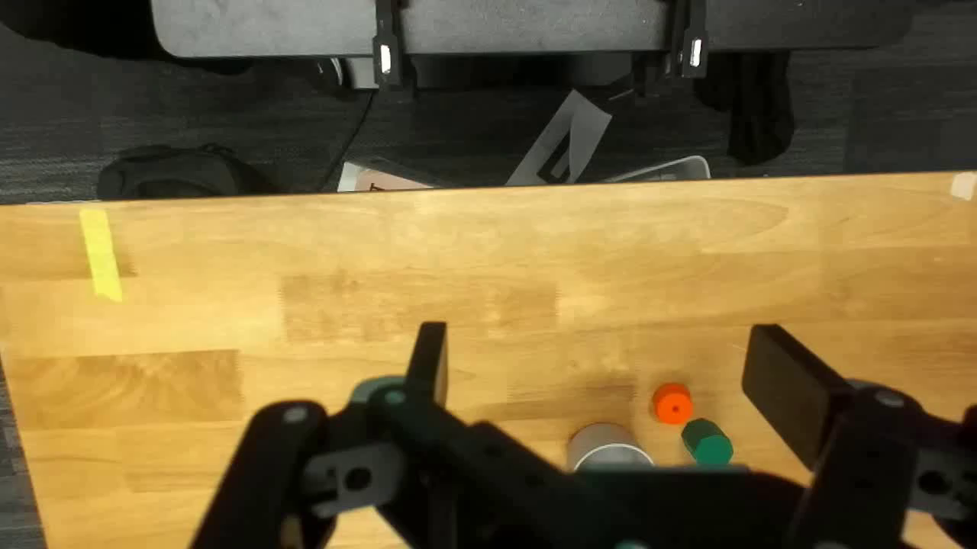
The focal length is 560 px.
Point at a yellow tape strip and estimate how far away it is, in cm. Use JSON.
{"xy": [101, 255], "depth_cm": 52.7}
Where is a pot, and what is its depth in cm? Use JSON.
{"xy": [591, 442], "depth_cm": 54.2}
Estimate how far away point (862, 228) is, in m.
0.549
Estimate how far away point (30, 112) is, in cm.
128.7
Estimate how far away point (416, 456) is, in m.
0.099
